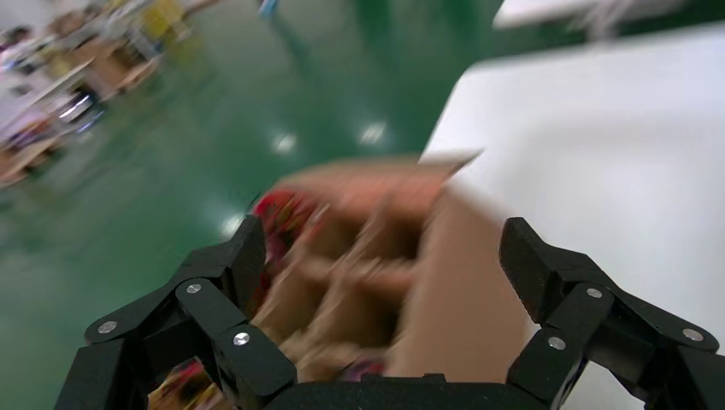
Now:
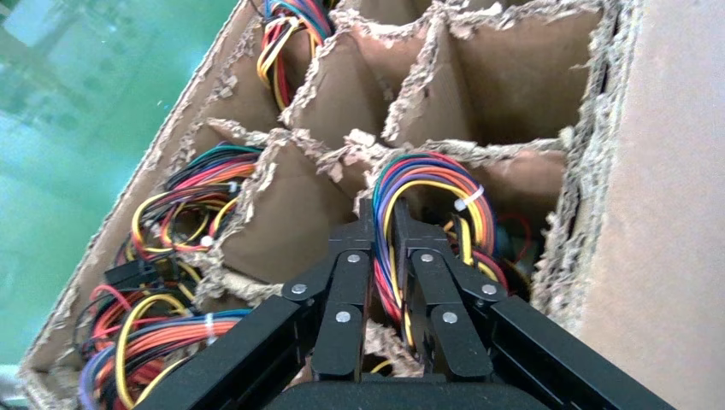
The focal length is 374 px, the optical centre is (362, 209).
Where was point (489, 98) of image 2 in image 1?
[386, 299]
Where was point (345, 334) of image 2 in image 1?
on the gripper
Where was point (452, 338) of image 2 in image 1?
on the gripper
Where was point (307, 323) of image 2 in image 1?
on the gripper
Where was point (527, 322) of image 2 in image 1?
on the gripper
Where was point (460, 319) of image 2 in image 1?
on the gripper
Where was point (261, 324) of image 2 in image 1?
on the gripper
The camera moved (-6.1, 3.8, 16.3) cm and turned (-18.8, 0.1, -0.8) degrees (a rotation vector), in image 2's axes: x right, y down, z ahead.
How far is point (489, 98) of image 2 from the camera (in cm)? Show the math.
Match in image 1: (386, 299)
Lens distortion: small
Without the rotation = (386, 299) rotated by (18.8, -0.1, 0.8) degrees = (384, 175)
Disparity in x = 384 - 489 = -105 px
Pixels from centre = 384 - 362 = 22 px
Depth = (focal length × move right - pixels from centre × move ahead) / disparity = (374 × (-6.1) - 22 × 16.3) / (-105) = (-2281.4 - 358.6) / (-105) = -2640 / (-105) = 25.1 cm
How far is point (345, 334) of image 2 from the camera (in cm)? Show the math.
Match in image 1: it moves with the camera, so can't triangulate
Depth by eye ≈ 8.9 cm
